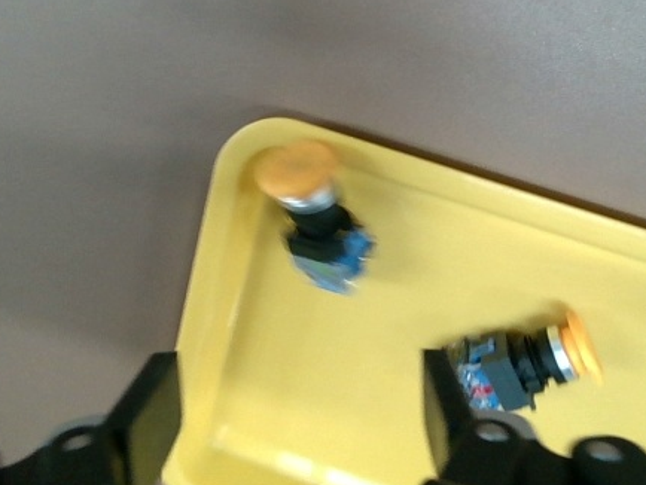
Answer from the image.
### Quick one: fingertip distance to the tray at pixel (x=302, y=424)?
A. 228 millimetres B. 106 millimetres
A

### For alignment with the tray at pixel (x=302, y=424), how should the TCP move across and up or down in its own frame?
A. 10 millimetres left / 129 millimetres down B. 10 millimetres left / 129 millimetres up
A

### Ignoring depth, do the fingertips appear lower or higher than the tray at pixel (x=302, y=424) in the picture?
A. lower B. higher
B

